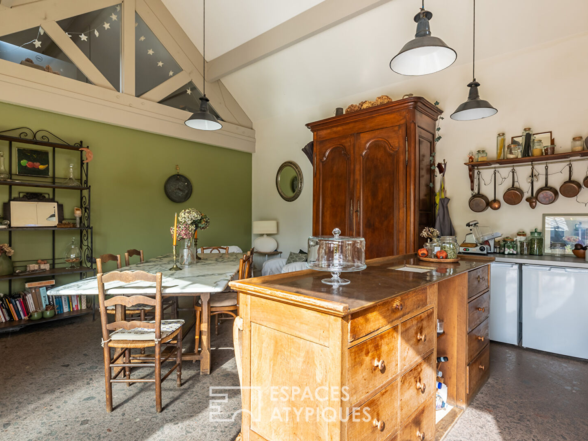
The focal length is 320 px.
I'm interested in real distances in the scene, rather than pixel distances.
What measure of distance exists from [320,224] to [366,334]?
10.1ft

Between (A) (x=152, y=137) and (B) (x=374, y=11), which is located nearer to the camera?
(B) (x=374, y=11)

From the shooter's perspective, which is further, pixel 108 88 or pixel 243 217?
pixel 243 217

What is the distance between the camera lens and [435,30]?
3657 millimetres

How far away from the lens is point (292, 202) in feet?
18.7

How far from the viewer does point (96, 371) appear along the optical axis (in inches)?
101

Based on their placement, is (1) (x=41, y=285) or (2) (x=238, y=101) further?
(2) (x=238, y=101)

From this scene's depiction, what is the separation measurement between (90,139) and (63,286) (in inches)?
110

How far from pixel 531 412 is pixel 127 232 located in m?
4.83

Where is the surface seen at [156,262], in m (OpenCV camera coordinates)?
(-1.44, 0.44, 3.34)

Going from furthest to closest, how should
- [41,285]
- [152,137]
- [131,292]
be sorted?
[152,137]
[41,285]
[131,292]

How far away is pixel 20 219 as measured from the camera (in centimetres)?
363

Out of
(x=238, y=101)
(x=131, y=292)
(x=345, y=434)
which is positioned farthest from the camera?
(x=238, y=101)

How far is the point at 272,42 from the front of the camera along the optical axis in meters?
4.55

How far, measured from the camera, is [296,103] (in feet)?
18.0

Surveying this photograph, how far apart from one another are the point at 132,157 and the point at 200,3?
2.46 meters

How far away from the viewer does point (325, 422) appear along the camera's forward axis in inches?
45.5

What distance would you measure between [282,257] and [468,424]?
13.5 feet

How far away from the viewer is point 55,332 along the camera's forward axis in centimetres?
345

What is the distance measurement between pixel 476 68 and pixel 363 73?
138cm

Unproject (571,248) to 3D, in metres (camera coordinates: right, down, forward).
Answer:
(2.76, 0.28, 3.25)

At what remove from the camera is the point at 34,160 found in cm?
384

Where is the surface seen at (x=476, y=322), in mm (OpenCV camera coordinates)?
(1227, 686, 2183)
